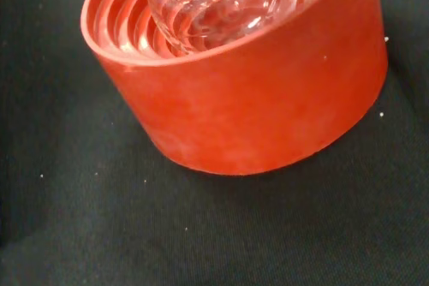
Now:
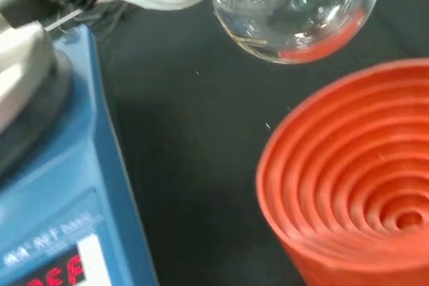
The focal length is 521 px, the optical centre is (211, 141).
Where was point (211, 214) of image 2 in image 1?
[70, 69]
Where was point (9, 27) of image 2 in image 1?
out of view
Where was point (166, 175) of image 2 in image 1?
[34, 36]
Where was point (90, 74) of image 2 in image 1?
out of view
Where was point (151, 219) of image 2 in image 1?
[9, 76]
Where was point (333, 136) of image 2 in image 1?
out of view
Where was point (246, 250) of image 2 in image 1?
[95, 99]
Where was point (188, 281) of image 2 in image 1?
[33, 129]
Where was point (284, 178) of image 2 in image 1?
[119, 5]
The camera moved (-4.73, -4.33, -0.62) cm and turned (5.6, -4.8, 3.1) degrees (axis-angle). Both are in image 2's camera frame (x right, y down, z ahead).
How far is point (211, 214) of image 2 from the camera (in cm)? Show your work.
Match in image 1: (70, 69)
Lens distortion: small
Without the rotation = (70, 69) rotated by (-5.6, 4.8, -3.1) degrees = (115, 128)
Shift in x = 115 - 211 = -96 px
Pixels from centre = 115 - 211 = -96 px
Depth = (focal length * move right - pixels from centre * move ahead) / shift = (521 * (-4.73) - (-96) * (-0.62)) / (-96) = (-2464.33 - 59.52) / (-96) = -2523.85 / (-96) = 26.3 cm
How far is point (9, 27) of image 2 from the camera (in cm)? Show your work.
Match in image 1: out of view, so can't triangulate
Estimated depth ≈ 27.2 cm
